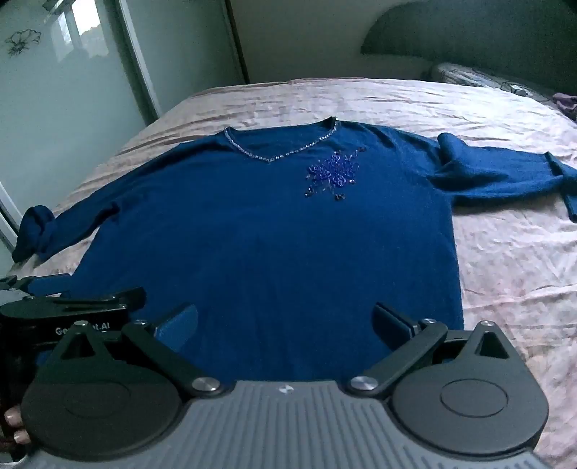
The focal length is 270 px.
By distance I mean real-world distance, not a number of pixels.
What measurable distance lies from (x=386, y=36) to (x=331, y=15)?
0.322m

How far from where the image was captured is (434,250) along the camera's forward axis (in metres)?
0.206

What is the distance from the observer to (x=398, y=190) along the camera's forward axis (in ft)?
0.881

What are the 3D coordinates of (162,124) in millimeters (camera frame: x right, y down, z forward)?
(-338, -314, 622)

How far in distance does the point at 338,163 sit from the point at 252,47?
1567mm

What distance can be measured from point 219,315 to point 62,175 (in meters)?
0.886

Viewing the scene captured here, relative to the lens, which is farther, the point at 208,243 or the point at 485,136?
the point at 485,136

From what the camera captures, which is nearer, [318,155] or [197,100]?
[318,155]

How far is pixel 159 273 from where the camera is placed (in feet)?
0.788

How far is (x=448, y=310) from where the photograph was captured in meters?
0.167

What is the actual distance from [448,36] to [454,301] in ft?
5.012

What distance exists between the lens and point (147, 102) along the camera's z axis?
92.8 centimetres

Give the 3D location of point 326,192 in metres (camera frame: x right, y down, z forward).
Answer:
(0.042, -0.052, 0.283)

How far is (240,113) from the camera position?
546 millimetres

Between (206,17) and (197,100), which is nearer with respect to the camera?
(197,100)

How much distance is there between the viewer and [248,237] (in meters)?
0.252

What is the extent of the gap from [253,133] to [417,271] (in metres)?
0.357

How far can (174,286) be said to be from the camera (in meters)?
0.226

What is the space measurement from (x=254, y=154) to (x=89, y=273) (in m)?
0.276

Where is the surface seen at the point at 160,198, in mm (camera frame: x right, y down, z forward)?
(-170, -56, 329)

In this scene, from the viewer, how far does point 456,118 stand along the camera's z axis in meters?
0.395

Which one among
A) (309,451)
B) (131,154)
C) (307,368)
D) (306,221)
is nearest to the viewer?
(309,451)

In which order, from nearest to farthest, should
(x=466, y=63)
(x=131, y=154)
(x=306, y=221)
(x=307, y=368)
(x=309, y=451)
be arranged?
(x=309, y=451)
(x=307, y=368)
(x=306, y=221)
(x=131, y=154)
(x=466, y=63)
